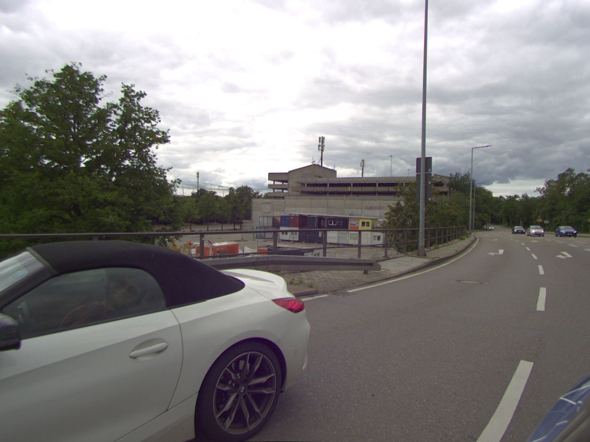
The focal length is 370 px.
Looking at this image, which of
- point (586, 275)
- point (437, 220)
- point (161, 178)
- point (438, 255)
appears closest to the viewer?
point (586, 275)

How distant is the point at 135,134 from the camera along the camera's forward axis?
60.2ft

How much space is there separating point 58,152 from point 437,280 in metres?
15.5

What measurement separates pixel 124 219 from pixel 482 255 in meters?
16.3

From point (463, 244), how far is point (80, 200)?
2086cm

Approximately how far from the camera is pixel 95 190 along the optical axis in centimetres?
1453

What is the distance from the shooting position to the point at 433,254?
15527 mm

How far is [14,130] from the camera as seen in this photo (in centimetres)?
1359

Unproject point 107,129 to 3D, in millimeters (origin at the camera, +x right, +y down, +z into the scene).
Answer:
(-8669, -4091, 16501)

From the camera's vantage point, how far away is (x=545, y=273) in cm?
1148

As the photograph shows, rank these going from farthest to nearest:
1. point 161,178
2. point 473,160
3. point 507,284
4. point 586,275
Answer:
1. point 473,160
2. point 161,178
3. point 586,275
4. point 507,284

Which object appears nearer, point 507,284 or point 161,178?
point 507,284

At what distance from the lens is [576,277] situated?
1046cm

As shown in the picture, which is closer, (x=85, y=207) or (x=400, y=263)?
(x=400, y=263)

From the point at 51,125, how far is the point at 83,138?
1.44 m

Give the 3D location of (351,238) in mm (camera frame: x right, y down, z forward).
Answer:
(12256, 3674, 80071)

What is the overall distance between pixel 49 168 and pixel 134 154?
4.37 metres

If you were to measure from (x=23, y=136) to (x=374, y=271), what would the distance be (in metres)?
15.1

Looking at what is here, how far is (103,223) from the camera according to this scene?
13617mm

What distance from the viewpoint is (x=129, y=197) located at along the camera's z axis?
1809 cm

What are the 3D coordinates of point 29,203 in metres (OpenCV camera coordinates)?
(-10.84, -0.68, 14.45)

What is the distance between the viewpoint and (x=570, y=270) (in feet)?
39.7

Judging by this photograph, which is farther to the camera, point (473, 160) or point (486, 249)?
point (473, 160)
